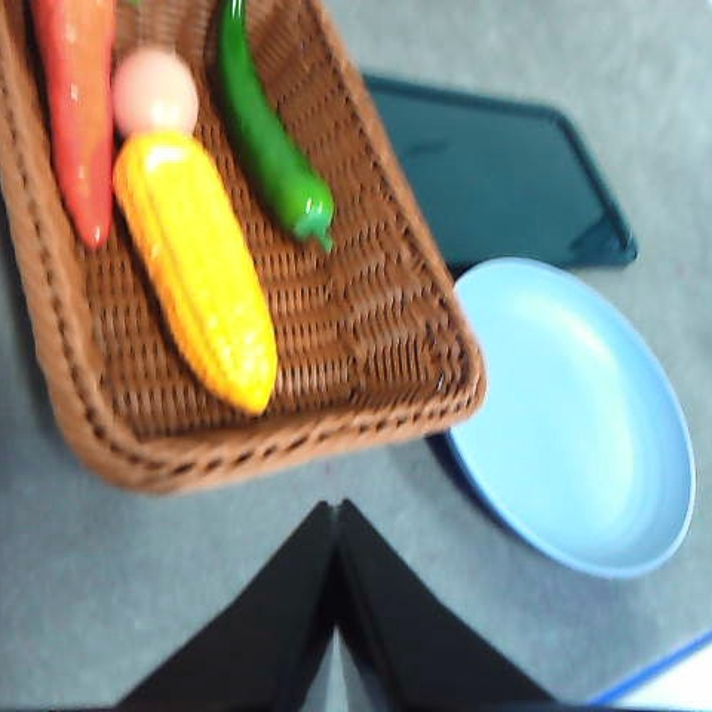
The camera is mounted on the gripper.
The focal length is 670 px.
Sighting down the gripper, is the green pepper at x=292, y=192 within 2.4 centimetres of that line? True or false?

False.

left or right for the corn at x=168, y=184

Left!

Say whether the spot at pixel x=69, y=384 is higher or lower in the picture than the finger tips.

The spot at pixel x=69, y=384 is higher in the picture.

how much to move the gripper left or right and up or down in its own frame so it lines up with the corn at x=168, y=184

Move the gripper 7.5 centimetres left and 3.8 centimetres up.

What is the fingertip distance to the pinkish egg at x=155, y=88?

27.6 centimetres, roughly.

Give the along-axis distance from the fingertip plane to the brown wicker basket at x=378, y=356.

22.6 centimetres from the fingertips.

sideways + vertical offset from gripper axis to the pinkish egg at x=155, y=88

Go 8.9 centimetres left and 7.8 centimetres up.

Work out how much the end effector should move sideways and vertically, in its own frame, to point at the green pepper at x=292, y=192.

You'd move 2.3 centimetres left and 2.9 centimetres up.

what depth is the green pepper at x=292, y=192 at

That's 35.0 centimetres.

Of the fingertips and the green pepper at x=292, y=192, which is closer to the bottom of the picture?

The fingertips are nearer the bottom of the picture than the green pepper at x=292, y=192.

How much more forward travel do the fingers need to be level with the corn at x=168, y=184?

Roughly 19.9 centimetres ahead of the tips.

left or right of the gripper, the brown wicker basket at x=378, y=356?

The brown wicker basket at x=378, y=356? right.

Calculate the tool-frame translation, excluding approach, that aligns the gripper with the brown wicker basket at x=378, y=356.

It's 2.1 centimetres right and 5.2 centimetres down.

